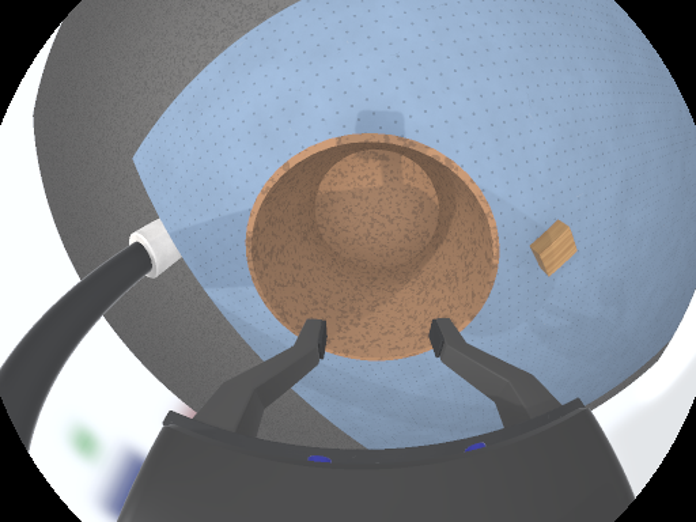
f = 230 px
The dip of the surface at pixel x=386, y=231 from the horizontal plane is 0°.
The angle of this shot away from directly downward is 30°.
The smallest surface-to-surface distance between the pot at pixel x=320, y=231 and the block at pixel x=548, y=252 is 11.6 cm.
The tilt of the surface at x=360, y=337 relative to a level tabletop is 89°.
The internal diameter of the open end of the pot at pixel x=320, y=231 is 13.4 cm.
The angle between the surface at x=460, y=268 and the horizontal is 88°.
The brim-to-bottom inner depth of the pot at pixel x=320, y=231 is 11.3 cm.
